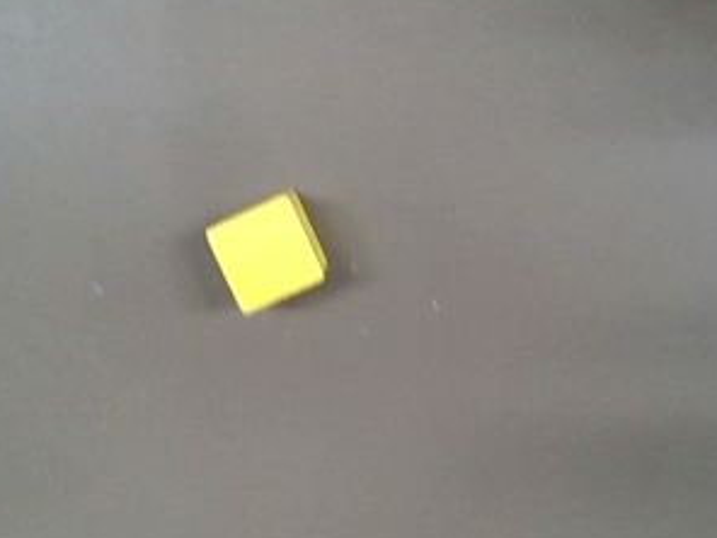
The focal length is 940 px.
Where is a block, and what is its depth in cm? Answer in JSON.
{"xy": [267, 253], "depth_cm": 50.7}
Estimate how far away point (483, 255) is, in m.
0.544
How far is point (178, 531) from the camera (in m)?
0.575
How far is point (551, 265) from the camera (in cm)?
54.2
